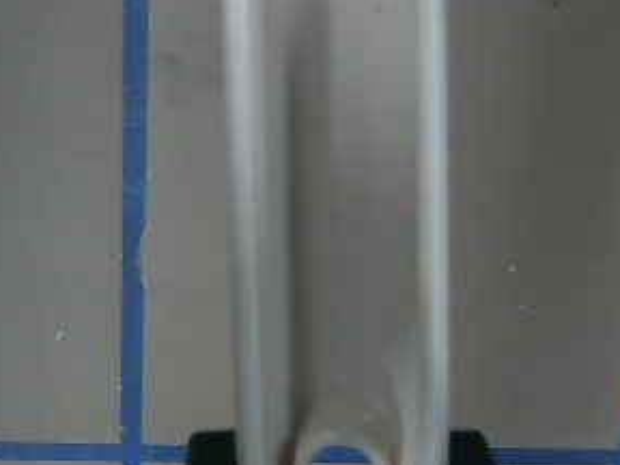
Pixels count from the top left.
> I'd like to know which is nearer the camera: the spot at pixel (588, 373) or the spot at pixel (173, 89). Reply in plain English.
The spot at pixel (173, 89) is nearer the lens.
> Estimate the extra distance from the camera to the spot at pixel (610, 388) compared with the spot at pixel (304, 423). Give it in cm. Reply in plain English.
About 33.3 centimeters further away.
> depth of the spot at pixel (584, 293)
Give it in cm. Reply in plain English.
45.2 centimeters.
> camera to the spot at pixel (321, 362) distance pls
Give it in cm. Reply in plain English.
14.5 centimeters from the camera.
